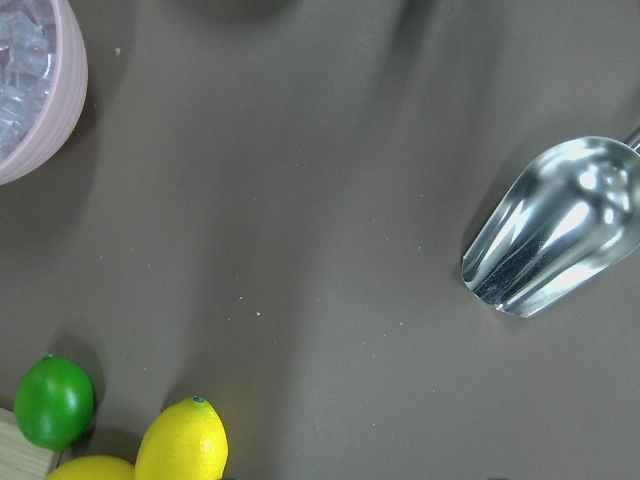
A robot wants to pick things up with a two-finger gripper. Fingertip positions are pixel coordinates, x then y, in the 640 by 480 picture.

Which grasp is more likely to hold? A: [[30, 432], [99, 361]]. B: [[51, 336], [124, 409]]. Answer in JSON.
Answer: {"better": "A", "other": "slips"}

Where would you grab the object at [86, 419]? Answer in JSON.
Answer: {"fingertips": [[43, 347], [91, 442]]}

